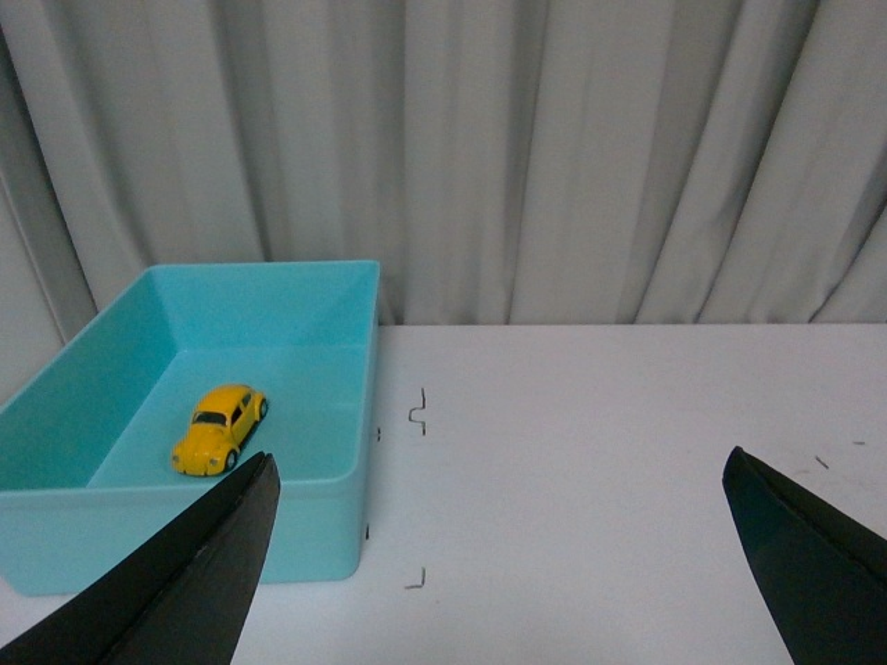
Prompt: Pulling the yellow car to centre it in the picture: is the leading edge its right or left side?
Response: right

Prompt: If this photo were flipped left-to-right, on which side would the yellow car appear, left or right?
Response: right

